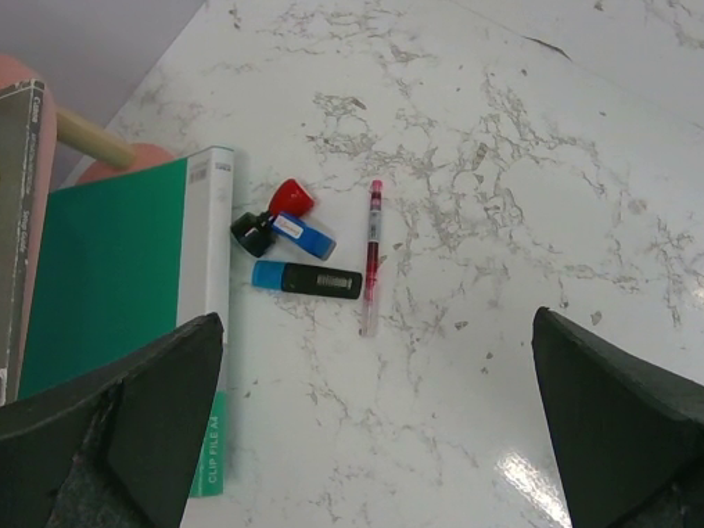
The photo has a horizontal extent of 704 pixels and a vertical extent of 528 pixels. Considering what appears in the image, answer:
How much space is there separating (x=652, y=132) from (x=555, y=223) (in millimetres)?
105

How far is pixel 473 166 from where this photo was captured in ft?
1.541

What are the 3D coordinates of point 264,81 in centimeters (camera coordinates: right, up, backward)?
(-9.4, 19.6, -58.5)

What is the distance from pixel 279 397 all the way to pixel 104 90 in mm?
416

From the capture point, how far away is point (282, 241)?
0.527m

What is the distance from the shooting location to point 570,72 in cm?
45.5

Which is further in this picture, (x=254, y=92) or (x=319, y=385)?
(x=254, y=92)

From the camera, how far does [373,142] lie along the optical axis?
0.514 meters

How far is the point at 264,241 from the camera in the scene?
50.4 cm

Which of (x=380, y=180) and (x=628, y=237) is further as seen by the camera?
(x=380, y=180)

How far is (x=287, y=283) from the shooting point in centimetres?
49.6

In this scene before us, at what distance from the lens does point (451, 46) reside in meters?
0.505

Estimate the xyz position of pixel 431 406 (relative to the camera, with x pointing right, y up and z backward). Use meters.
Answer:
(0.064, -0.115, -0.436)

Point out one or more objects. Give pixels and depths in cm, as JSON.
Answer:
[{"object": "thin red pen", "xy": [370, 257], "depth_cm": 47.9}]

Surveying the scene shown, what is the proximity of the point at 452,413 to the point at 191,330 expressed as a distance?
33.6cm

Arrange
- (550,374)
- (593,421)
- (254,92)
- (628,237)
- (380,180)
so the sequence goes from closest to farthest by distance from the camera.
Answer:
(593,421) < (550,374) < (628,237) < (380,180) < (254,92)

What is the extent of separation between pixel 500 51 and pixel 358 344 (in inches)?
11.54

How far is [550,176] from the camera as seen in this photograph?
17.36 inches
